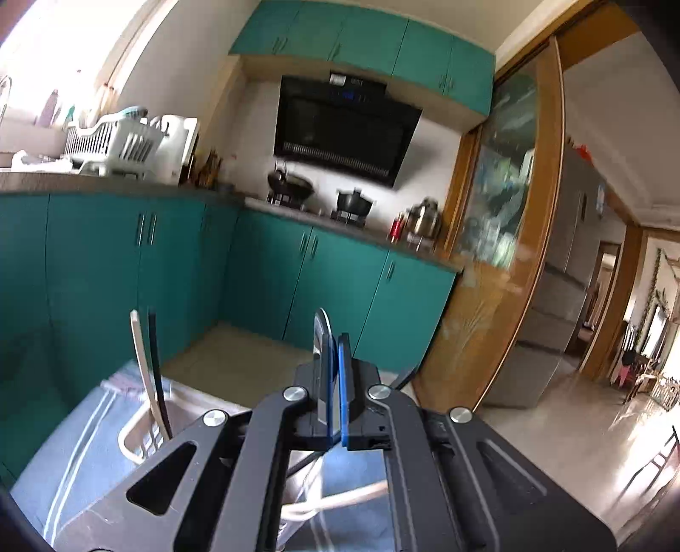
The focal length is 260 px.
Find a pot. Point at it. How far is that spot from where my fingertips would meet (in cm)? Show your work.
Where the fingertips would meet: pixel (338, 347), depth ~ 12.9 cm
Pot: pixel (355, 204), depth ~ 152.5 cm
Ahead = object depth - fingertip depth = 152.5 - 12.9 = 139.6 cm
Right of the fingertips ~ 11.3 cm
Down from the fingertips ~ -46.6 cm
Total distance = sqrt(ahead**2 + right**2 + down**2) = sqrt(139.6**2 + 11.3**2 + (-46.6)**2) = 147.6 cm
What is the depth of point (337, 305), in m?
1.433
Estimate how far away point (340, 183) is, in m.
1.786
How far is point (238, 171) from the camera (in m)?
1.497
